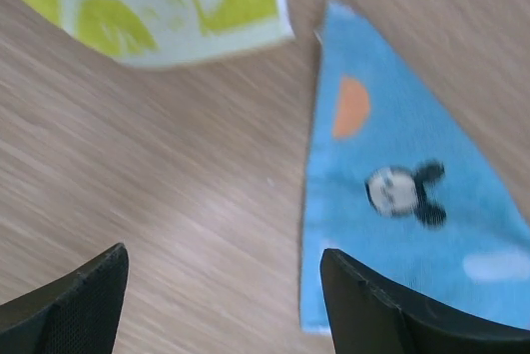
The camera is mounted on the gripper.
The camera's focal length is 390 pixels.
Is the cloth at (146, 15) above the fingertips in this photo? Yes.
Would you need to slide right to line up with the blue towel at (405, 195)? Yes.
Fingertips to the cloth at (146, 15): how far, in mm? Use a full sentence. The gap between the jaw tips and the cloth at (146, 15) is about 176mm.
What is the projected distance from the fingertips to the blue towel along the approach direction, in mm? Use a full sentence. Along the tool axis, the blue towel sits beyond the tool tip by 114mm.
